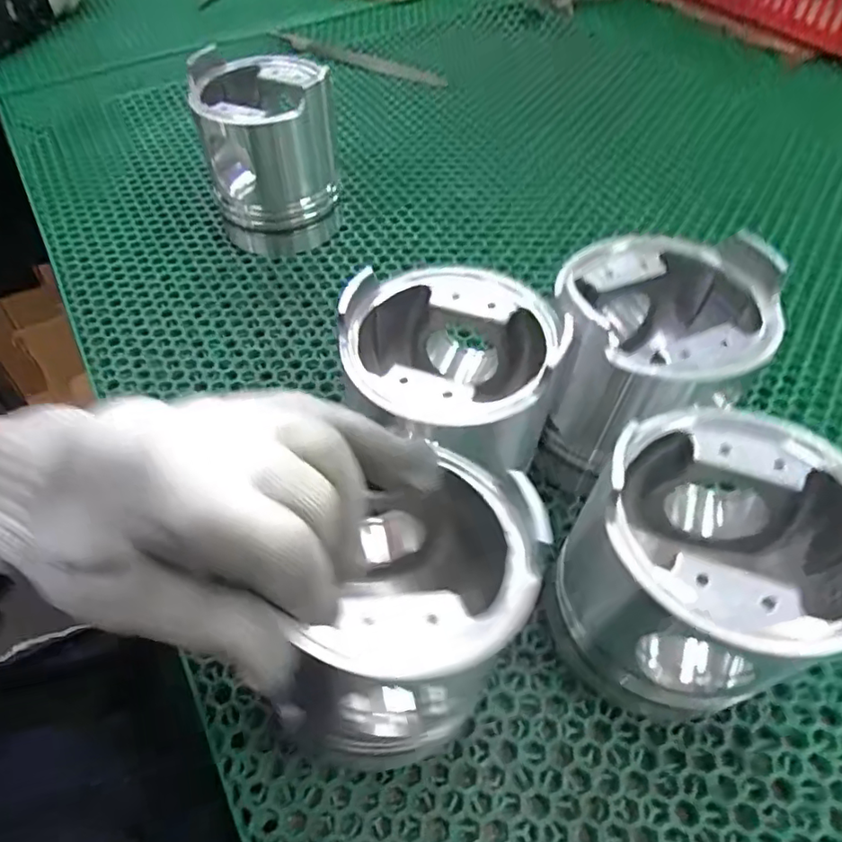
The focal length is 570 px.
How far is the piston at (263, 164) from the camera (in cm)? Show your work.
Endpoints: (255, 55), (273, 257)
True size ~ 15.1 cm
Size in pixels = sqrt((273 - 255)**2 + (257 - 55)**2) = 203 px
Distance from the camera = focal length * true size / size in pixels = 570 * 15.1 / 203 = 42.4 cm
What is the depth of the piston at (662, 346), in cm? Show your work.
Endpoints: (589, 245), (587, 492)
True size ~ 12.8 cm
Size in pixels = sqrt((589 - 587)**2 + (492 - 245)**2) = 247 px
Distance from the camera = focal length * true size / size in pixels = 570 * 12.8 / 247 = 29.5 cm
